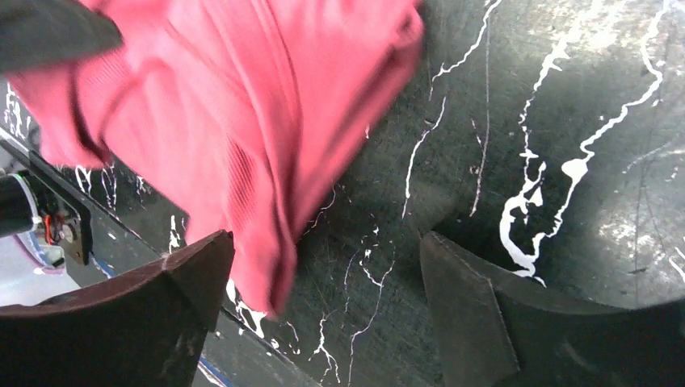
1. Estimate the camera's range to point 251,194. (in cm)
Its depth is about 16.3 cm.
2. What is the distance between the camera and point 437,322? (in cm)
Point 437,322 sits about 12.6 cm away.
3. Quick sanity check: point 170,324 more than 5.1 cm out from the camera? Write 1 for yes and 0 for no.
1
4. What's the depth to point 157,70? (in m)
0.171 m.
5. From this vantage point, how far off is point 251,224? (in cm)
Close to 16.7 cm.
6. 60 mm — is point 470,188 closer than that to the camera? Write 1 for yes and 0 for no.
0
